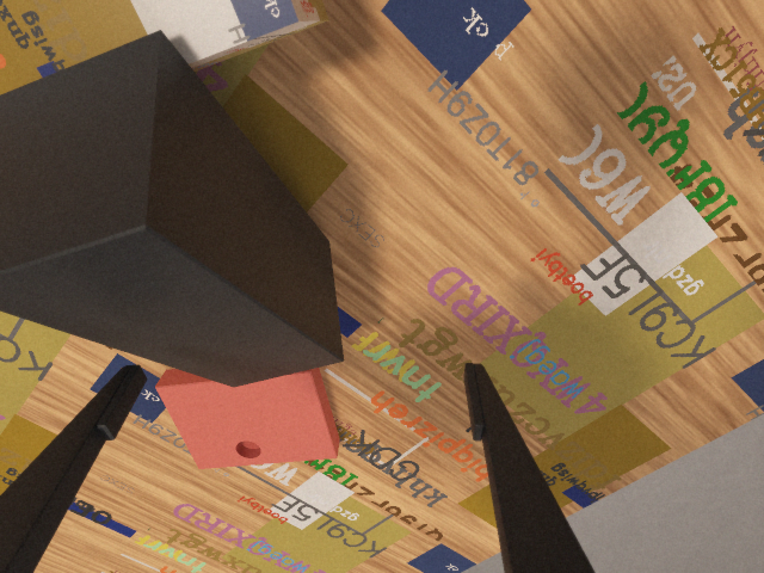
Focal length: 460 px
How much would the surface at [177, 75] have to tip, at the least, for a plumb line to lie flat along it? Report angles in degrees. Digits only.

0

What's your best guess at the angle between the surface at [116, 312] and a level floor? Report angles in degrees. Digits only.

36

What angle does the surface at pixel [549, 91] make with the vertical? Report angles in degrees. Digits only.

90

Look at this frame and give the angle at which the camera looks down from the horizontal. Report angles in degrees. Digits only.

60

